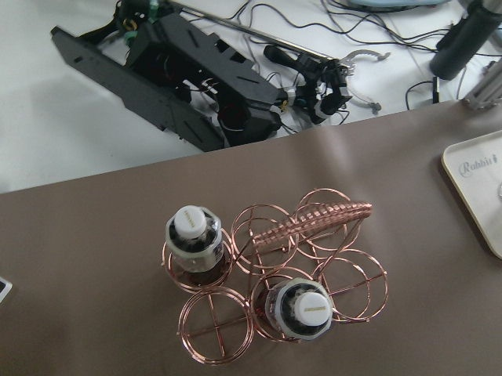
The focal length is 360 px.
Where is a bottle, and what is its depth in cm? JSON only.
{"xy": [194, 243], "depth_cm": 36.0}
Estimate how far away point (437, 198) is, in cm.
63.3
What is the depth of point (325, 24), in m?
0.90
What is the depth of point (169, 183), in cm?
59.9
